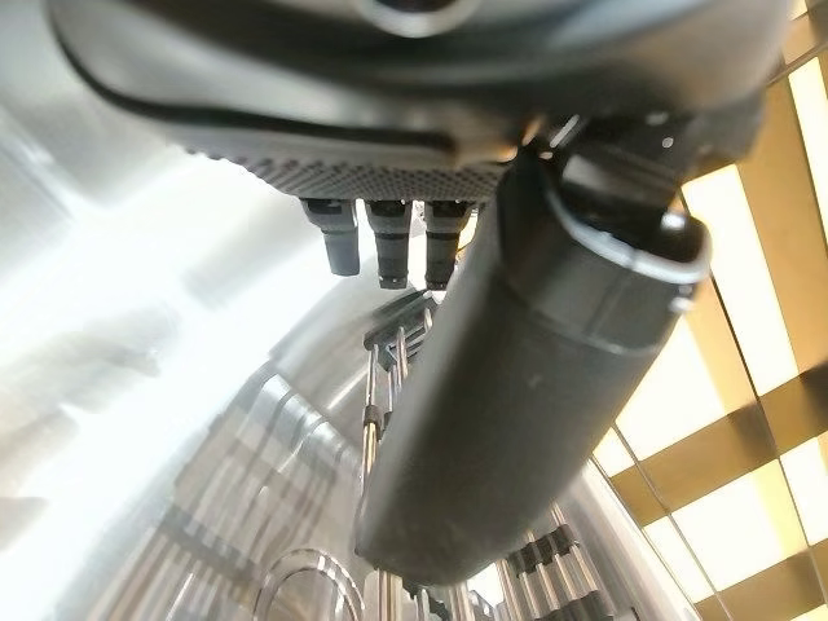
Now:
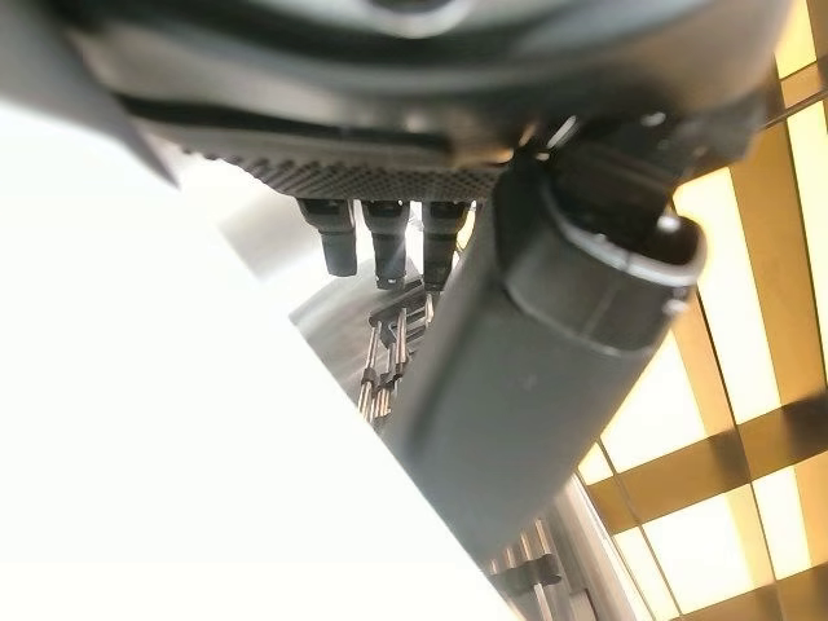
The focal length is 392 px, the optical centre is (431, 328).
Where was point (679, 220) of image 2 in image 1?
on the gripper
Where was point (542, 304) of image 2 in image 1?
moved
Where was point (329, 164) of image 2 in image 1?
on the gripper
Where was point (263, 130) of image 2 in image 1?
on the gripper
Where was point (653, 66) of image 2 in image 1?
on the gripper
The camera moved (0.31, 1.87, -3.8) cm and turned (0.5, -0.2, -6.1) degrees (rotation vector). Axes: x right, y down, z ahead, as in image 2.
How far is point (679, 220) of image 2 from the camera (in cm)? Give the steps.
Match in image 1: it moves with the camera, so can't triangulate
Estimated depth ≈ 5.8 cm
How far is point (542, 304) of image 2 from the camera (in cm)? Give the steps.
Match in image 1: it moved, so can't triangulate
Estimated depth ≈ 5.6 cm
